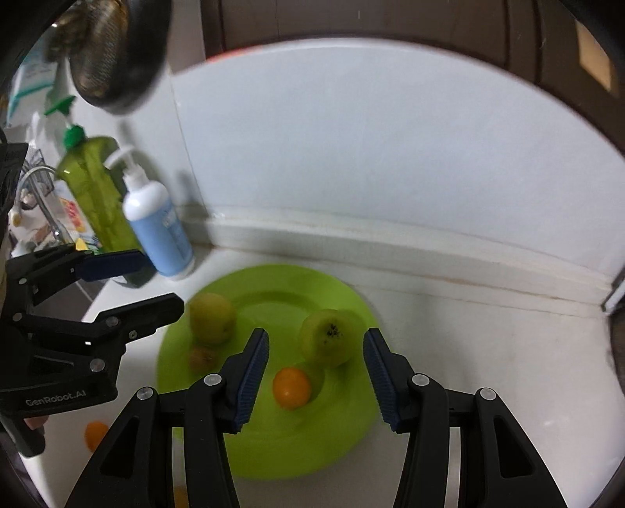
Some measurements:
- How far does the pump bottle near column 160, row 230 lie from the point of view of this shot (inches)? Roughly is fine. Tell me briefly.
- It's 9 inches away.
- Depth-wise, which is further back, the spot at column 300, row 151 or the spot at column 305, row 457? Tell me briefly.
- the spot at column 300, row 151
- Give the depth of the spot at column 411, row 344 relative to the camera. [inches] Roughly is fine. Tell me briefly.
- I'd say 9 inches.
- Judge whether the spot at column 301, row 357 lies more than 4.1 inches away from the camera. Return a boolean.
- True
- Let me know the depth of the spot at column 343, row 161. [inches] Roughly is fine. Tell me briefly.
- Maybe 9 inches.
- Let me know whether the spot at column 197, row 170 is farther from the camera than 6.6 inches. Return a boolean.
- True
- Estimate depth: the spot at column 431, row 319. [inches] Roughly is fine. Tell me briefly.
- It's about 9 inches away.
